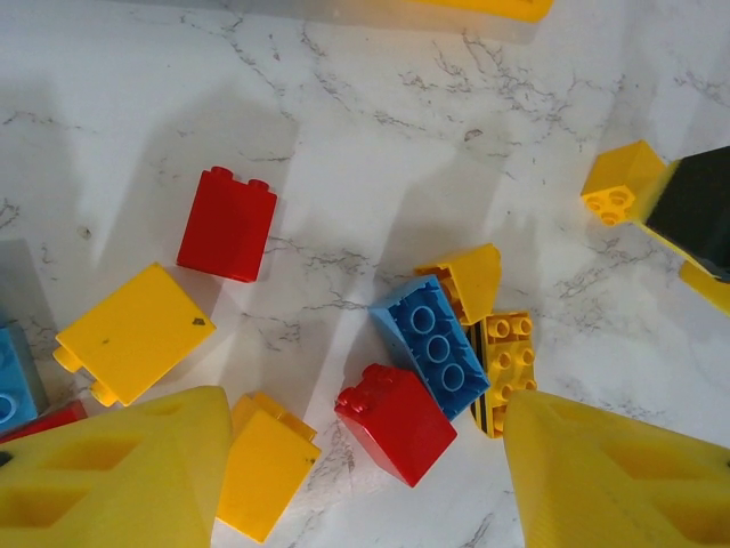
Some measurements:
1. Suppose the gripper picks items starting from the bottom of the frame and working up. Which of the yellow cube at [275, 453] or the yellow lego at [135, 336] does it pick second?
the yellow lego
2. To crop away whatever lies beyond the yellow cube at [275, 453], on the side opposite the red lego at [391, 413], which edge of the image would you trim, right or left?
left
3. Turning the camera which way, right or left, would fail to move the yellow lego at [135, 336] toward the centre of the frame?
right
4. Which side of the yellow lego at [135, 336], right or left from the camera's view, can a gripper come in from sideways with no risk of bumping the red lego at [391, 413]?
left
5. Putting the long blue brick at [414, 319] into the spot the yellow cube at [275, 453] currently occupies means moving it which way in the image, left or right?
left
